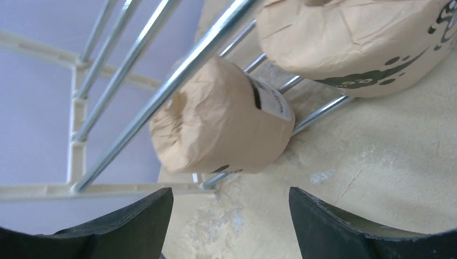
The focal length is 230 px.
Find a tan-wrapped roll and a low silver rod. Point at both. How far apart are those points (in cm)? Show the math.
Tan-wrapped roll: pixel (221, 127), depth ≈ 17.0 cm
Low silver rod: pixel (181, 75), depth ≈ 12.3 cm
Offset across the image ≈ 3.2 cm
Depth offset = 17.0 - 12.3 = 4.7 cm
Distance = √(offset across the image² + depth offset²) = √(3.2² + 4.7²) = 5.7 cm
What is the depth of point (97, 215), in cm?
46.7
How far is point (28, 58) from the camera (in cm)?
33.9
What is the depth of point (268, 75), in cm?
32.5
